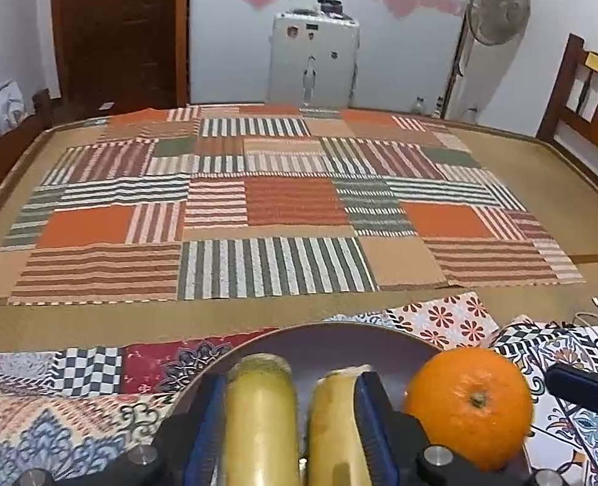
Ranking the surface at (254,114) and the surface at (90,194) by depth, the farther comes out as the surface at (254,114).
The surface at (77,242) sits 0.58 m from the camera.
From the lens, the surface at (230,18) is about 1.63 m away.
